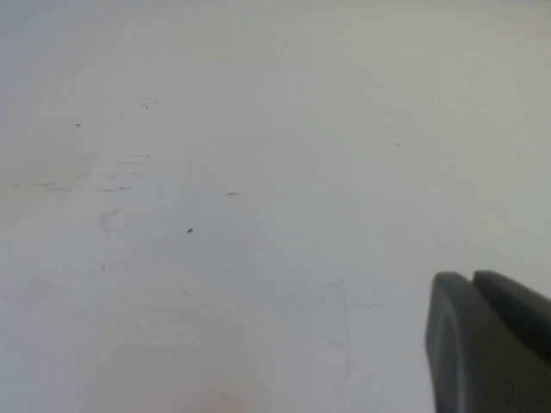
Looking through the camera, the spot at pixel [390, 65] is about 51 centimeters away.
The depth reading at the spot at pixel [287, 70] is 51 centimeters.
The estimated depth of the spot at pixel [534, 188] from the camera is 38 centimeters.
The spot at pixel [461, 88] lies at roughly 48 centimeters from the camera.
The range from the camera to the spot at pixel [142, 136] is 44 centimeters.
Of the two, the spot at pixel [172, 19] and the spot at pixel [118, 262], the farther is the spot at pixel [172, 19].
